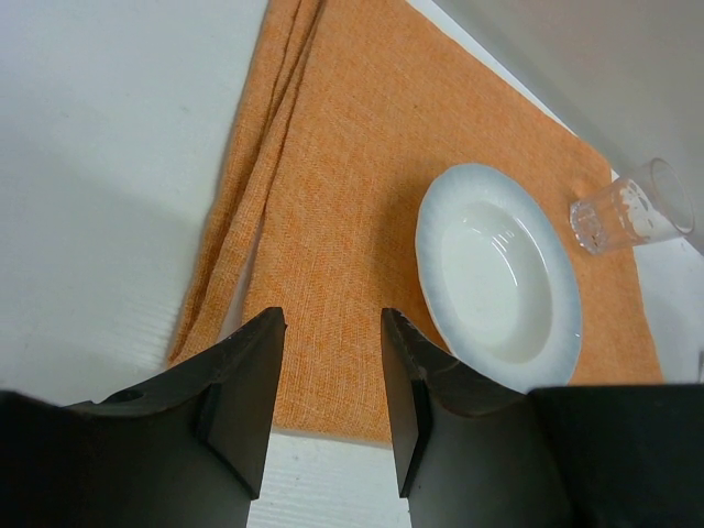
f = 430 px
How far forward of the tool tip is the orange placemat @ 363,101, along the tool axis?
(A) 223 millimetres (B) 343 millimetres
(A)

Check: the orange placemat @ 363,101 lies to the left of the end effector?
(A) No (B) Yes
(A)

